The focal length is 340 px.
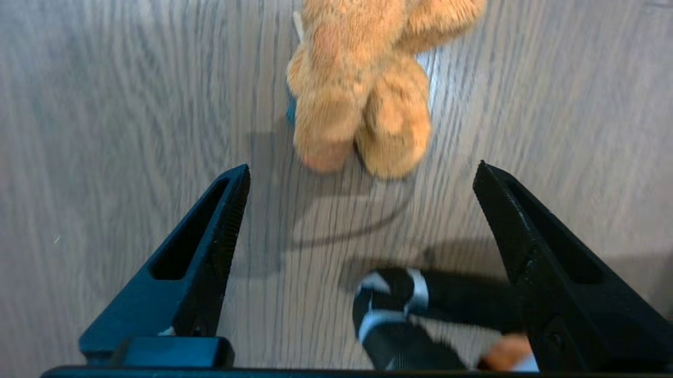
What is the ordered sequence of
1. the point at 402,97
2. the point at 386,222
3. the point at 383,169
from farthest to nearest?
the point at 386,222, the point at 383,169, the point at 402,97

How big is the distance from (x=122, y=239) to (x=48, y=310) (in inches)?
3.58

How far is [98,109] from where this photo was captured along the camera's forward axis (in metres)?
0.210

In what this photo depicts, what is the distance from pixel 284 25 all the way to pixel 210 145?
8.9cm

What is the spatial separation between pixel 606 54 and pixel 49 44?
1.143ft

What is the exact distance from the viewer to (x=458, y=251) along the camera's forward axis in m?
0.264

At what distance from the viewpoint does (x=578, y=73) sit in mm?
225

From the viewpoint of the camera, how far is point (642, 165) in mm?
252

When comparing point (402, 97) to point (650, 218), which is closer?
point (402, 97)

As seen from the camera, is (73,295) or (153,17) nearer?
(153,17)

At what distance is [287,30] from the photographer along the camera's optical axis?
20.3 centimetres

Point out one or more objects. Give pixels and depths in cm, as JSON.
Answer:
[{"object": "cloth", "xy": [363, 84], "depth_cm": 15.8}, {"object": "striped handle", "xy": [389, 309], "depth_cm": 21.2}]

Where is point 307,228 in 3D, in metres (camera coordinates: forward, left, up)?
(0.249, 0.022, -0.031)

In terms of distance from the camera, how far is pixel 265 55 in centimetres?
20.7

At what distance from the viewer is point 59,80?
203 millimetres

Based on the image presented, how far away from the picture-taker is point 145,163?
224 millimetres

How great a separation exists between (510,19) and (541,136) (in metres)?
0.083

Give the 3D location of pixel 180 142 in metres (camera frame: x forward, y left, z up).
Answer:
(0.221, 0.103, 0.029)
